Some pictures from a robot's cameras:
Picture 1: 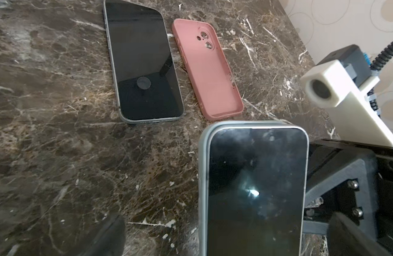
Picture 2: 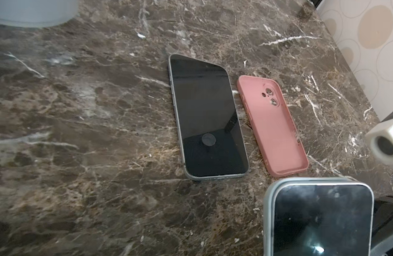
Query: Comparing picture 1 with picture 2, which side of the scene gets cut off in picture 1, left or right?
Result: Left.
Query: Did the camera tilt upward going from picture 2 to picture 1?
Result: No.
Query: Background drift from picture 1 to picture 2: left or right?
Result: Right.
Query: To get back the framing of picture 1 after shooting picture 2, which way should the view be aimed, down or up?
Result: Down.
